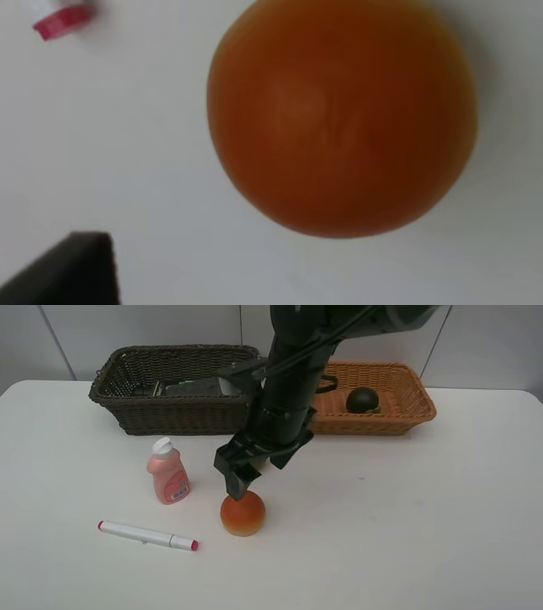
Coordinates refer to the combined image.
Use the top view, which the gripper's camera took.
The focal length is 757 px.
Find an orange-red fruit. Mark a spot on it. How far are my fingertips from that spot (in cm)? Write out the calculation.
Where the fingertips would meet: pixel (380, 268), depth: about 12.0 cm
Orange-red fruit: pixel (341, 103), depth: about 16.0 cm
Ahead = object depth - fingertip depth = 16.0 - 12.0 = 4.0 cm
Right of the fingertips: about -0.7 cm
Down from the fingertips: about -2.4 cm
Distance = sqrt(ahead^2 + right^2 + down^2) = sqrt(4.0^2 + (-0.7)^2 + (-2.4)^2) = 4.7 cm
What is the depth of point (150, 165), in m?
0.225
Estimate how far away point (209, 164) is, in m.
0.223
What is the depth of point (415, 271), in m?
0.221
